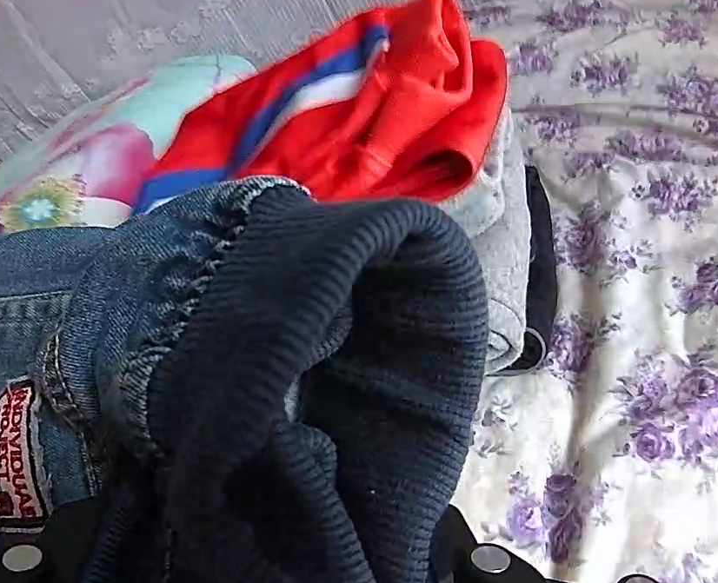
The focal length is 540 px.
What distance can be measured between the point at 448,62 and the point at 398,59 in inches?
0.98

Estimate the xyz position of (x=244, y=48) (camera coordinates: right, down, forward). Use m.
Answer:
(-0.147, -0.343, 0.683)

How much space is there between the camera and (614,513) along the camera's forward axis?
0.184 meters

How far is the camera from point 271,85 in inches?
12.04

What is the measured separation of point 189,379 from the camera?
8.0 centimetres

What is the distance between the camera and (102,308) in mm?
102

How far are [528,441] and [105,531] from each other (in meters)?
0.193

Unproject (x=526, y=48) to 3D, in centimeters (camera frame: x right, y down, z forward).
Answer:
(17.0, -23.3, 46.4)

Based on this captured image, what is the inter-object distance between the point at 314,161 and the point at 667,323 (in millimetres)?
201

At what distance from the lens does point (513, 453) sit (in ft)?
0.733

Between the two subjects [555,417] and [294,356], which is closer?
[294,356]

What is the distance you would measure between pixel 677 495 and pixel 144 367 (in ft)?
0.676

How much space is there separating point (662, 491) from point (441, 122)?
0.177 meters

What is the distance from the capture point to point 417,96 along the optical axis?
8.28 inches

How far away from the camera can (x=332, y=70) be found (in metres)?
0.281

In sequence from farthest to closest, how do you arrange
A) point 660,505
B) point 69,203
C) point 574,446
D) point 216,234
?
point 69,203, point 574,446, point 660,505, point 216,234

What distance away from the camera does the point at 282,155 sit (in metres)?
0.254

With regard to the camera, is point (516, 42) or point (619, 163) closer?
point (619, 163)

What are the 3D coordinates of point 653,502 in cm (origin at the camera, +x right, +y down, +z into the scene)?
(12.4, 8.1, 18.2)

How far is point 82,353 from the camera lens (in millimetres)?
102

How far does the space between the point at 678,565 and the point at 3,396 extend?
9.23 inches

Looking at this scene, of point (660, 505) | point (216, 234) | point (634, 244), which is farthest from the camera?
point (634, 244)
